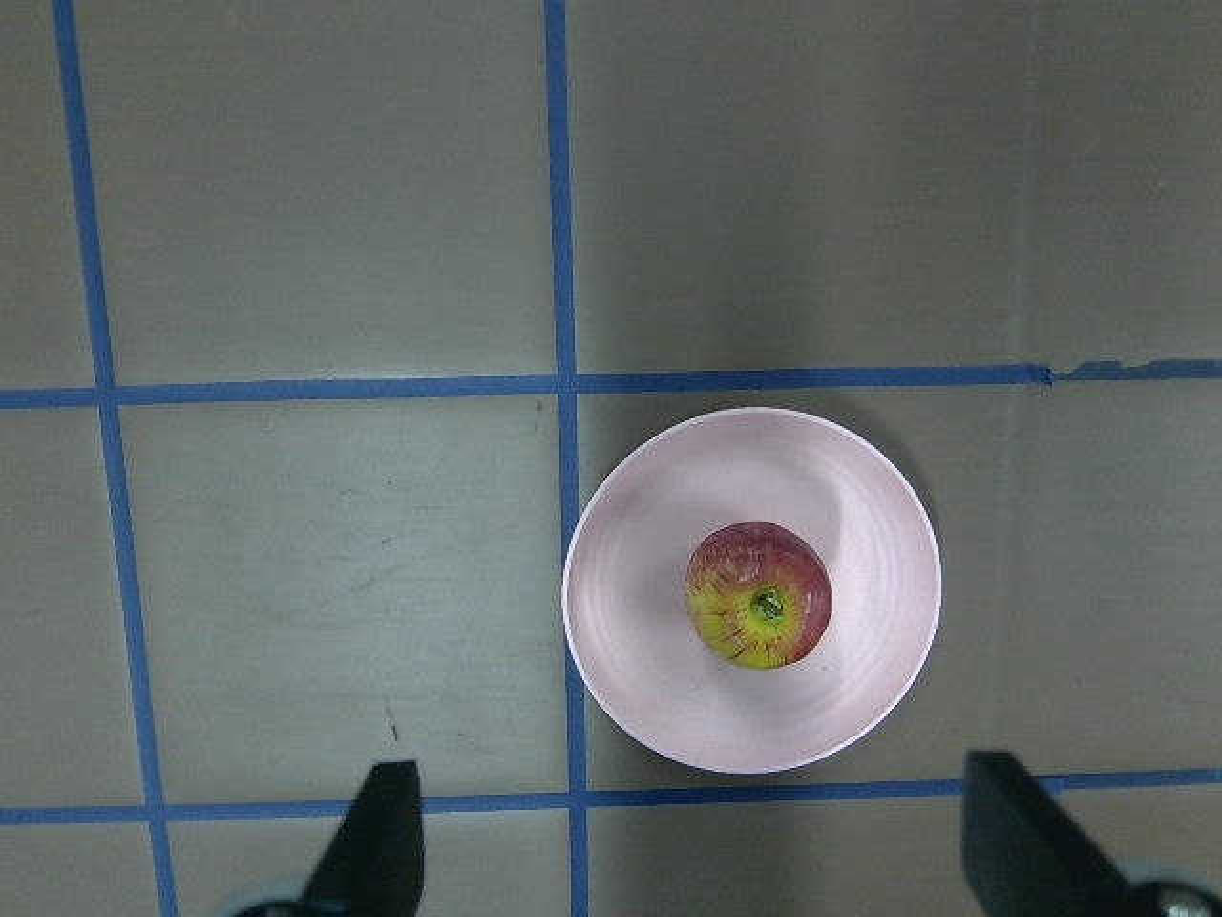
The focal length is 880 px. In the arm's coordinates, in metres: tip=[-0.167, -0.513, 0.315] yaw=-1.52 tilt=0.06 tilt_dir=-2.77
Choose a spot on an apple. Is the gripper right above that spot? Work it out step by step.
Apple: at (757, 581)
Where the gripper would land: (628, 476)
Offset right in the picture: about 0.059 m
Offset up in the picture: about -0.042 m
Picture right, in the arm's axes = (cos(yaw), sin(yaw)) = (cos(-1.52), sin(-1.52)) = (0.051, -0.999)
Picture up, in the arm's axes = (-sin(yaw), cos(yaw)) = (0.999, 0.051)
Move = offset right * picture right + offset up * picture up = 0.059 * (0.051, -0.999) + (-0.042) * (0.999, 0.051) = (-0.039, -0.061) m
Goal = tip + move = (-0.167, -0.513) + (-0.039, -0.061) = (-0.206, -0.574) m
Distance to move = sqrt((-0.039)^2 + (-0.061)^2) = 0.072 m
Lined up (within 0.02 m)? 0.072 >= 0.02, so no
